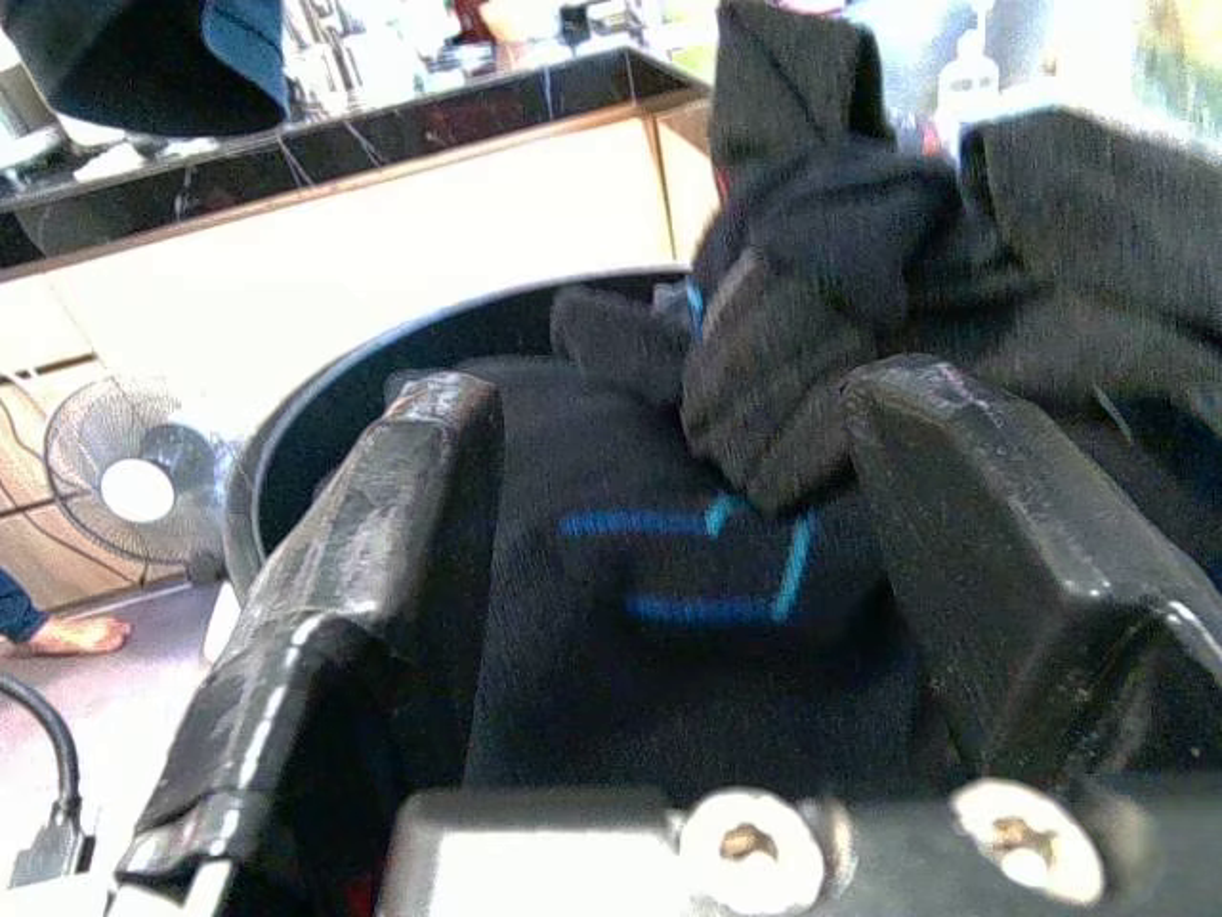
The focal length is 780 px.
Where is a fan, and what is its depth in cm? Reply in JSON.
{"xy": [138, 472], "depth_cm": 94.1}
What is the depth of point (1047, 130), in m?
0.120
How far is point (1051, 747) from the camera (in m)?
0.064
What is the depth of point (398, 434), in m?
0.074
